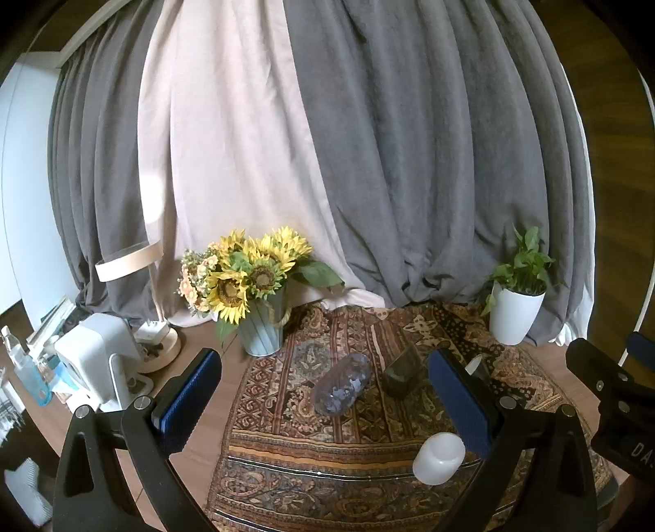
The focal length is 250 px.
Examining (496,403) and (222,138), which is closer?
(496,403)

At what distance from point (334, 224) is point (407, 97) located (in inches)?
14.24

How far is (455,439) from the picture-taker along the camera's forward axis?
0.25 m

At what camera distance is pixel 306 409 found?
0.41 m

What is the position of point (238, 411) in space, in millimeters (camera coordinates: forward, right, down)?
(397, -159, 247)

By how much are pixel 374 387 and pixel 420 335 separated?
206mm

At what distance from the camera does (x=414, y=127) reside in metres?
0.44

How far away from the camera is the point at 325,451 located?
12.58 inches

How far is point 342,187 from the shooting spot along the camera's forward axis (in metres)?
0.54

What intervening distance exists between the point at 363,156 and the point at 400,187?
0.338ft

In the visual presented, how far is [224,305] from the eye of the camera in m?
0.42

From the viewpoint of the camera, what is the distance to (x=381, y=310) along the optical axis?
2.113 feet

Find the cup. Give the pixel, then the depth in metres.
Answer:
(439, 458), 0.231 metres

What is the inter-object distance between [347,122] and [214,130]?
1.001ft

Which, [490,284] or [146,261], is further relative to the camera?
[490,284]

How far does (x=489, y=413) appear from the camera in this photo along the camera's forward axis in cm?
6.0

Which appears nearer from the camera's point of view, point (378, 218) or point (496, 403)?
point (496, 403)

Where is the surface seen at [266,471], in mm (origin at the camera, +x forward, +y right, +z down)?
(285, -86, 288)
